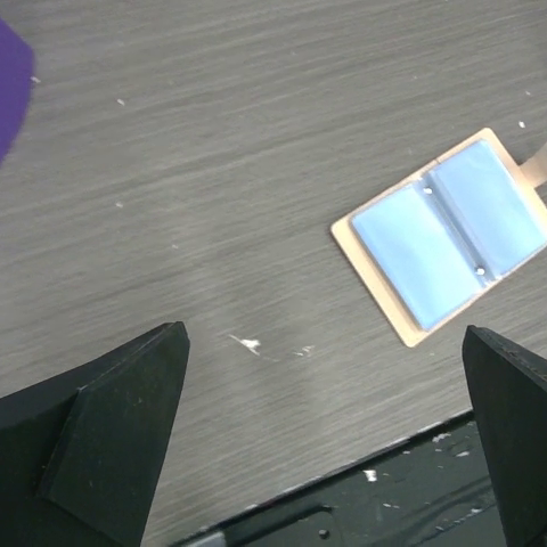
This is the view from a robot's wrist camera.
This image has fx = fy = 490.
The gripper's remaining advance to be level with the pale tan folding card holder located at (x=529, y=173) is 23 cm.
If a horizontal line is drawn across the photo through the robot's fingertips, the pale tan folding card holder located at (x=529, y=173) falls above it.
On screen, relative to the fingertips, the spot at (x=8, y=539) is lower.
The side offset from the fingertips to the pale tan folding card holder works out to 16 cm right.
